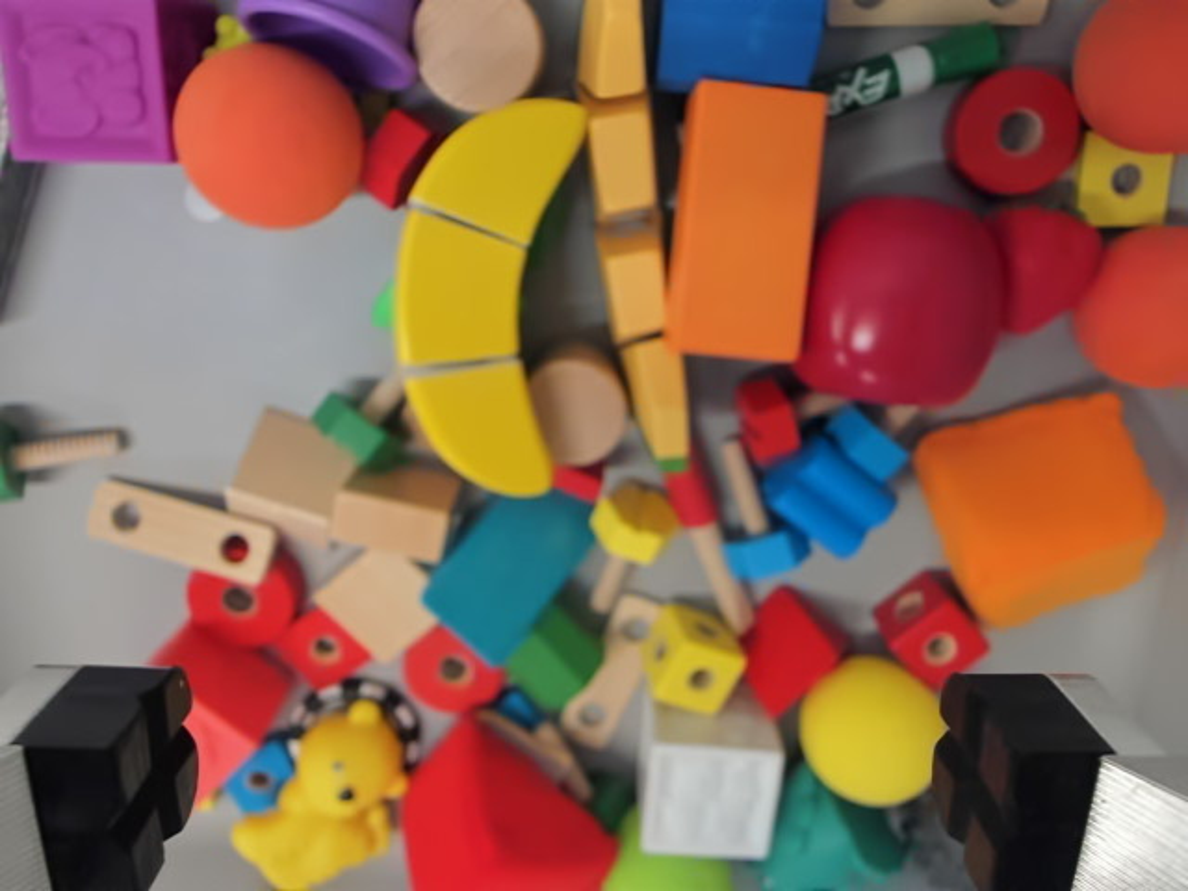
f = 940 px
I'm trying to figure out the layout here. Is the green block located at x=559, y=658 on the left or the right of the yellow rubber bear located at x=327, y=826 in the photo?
right
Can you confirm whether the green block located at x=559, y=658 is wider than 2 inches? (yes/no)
No
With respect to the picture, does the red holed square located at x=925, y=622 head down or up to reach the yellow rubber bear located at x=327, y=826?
down
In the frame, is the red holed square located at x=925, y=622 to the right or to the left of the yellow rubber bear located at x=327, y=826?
right
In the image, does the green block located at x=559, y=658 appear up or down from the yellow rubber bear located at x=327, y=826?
up
